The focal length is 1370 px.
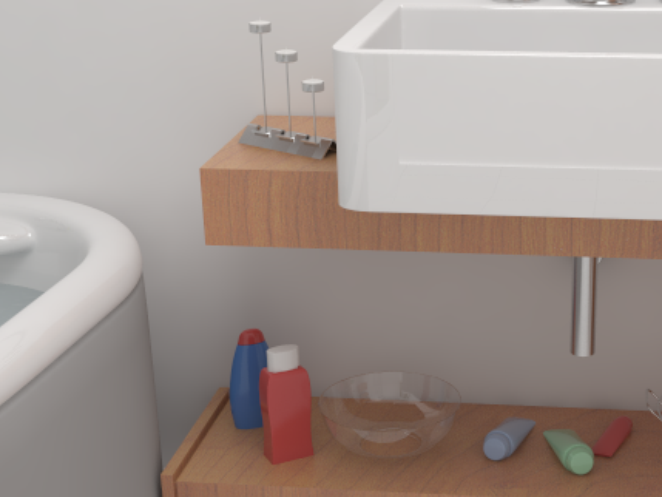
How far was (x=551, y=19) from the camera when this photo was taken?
7.05ft

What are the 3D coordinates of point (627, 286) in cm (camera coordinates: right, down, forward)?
(53, 7, 240)

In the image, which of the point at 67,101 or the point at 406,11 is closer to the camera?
the point at 406,11

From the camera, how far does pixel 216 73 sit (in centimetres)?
244

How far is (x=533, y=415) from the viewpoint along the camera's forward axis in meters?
2.47

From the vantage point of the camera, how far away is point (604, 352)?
8.05ft

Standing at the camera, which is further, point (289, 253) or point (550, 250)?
point (289, 253)

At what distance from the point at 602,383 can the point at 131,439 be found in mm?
859

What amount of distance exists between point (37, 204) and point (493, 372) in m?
0.86

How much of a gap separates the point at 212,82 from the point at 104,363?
598 mm

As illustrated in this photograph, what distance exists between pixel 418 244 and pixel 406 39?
1.16 feet

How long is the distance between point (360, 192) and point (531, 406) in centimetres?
81

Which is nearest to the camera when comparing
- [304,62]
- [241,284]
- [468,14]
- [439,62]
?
[439,62]

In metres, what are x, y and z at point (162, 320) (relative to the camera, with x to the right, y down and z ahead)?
(-0.31, 0.14, 2.61)

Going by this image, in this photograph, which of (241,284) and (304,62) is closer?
(304,62)

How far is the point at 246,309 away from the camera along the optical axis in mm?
2571

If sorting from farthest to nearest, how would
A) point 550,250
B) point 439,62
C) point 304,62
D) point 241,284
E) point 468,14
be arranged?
1. point 241,284
2. point 304,62
3. point 468,14
4. point 550,250
5. point 439,62

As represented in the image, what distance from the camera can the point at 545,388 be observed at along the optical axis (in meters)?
2.50

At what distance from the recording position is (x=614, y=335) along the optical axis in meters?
2.44

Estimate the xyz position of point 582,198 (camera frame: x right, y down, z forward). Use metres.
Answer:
(0.34, -0.07, 1.81)

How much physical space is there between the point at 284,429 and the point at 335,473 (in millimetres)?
115

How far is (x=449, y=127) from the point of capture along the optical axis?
182cm

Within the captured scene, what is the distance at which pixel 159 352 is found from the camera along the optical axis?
8.65ft
